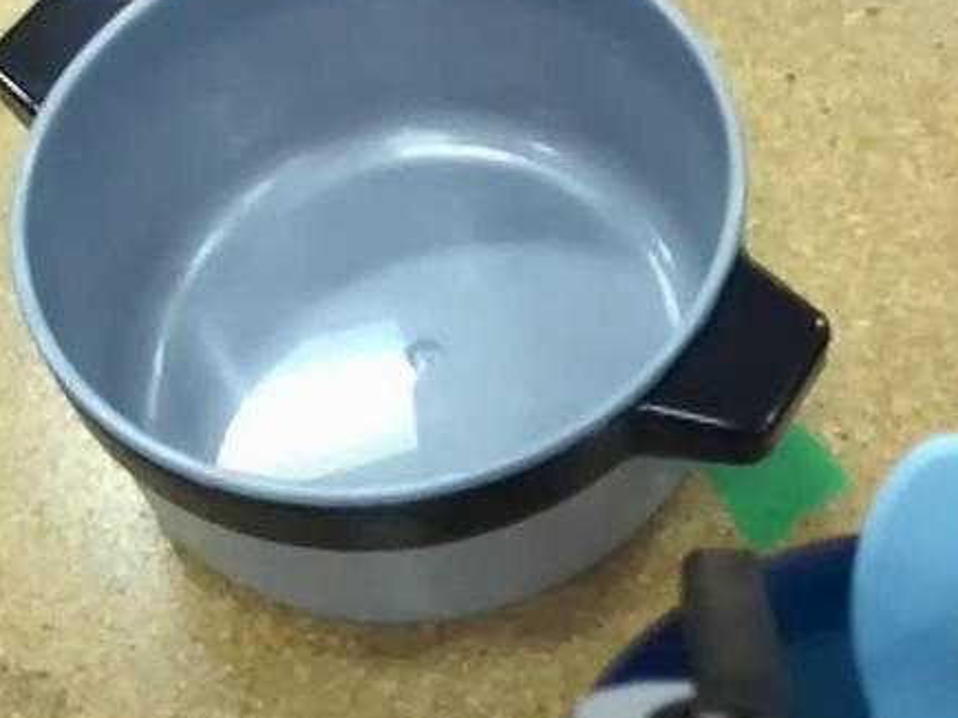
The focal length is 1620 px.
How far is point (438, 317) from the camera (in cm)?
32.4
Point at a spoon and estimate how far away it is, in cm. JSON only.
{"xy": [948, 553], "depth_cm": 18.6}
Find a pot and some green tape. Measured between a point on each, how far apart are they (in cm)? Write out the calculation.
Pot: at (409, 321), depth ≈ 32.4 cm
Green tape: at (780, 509), depth ≈ 30.4 cm
Offset in the image plane ≈ 8.1 cm
Depth offset = 32.4 − 30.4 = 2.0 cm
Straight-line distance = √(offset in the image plane² + depth offset²) = √(8.1² + 2.0²) = 8.3 cm
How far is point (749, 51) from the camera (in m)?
0.362
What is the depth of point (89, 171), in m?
0.290
